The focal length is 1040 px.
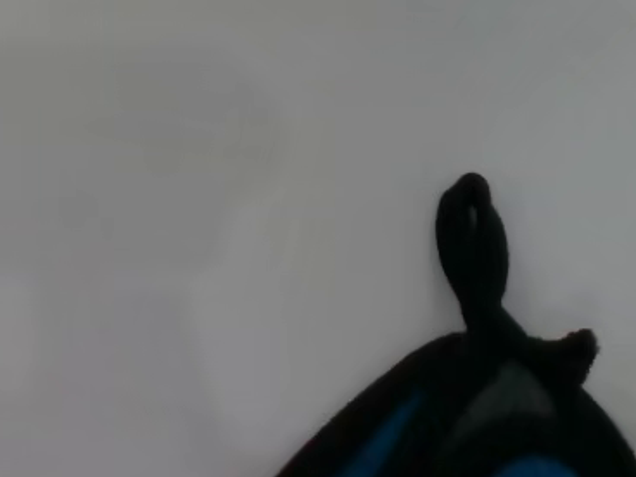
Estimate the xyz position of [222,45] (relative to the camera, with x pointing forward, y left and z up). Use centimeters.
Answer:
(27.8, 2.6, 5.2)

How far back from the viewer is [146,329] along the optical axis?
0.239m

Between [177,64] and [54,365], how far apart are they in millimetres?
88

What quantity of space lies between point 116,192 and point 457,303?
3.40 inches

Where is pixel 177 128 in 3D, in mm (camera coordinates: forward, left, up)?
(265, 36, 28)

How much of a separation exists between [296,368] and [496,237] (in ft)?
0.197

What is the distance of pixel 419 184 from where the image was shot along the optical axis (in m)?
0.267

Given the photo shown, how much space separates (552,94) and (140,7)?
0.113 meters

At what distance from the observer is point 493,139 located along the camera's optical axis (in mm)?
276

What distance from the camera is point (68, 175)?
253 millimetres

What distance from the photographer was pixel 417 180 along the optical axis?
26.8cm

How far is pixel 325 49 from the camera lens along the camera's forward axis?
283 millimetres

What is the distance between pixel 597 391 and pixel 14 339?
0.133 m

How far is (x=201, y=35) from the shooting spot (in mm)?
279

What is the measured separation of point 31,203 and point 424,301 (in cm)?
9.7

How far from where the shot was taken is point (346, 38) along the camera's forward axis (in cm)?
28.5

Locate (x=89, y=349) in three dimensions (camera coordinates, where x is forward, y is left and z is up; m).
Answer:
(0.235, 0.052, -0.025)

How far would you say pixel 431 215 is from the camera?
264 mm
